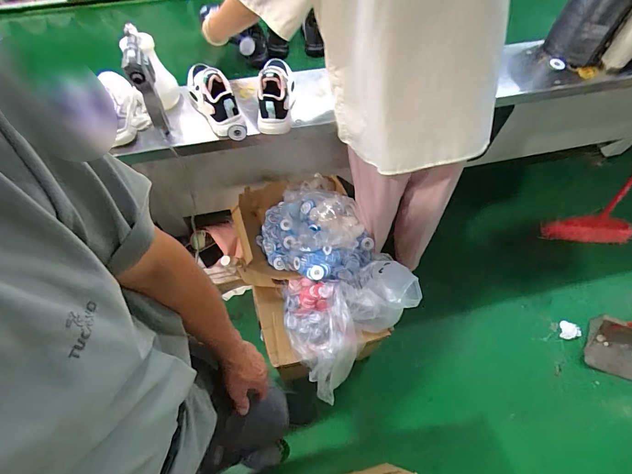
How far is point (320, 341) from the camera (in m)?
0.998
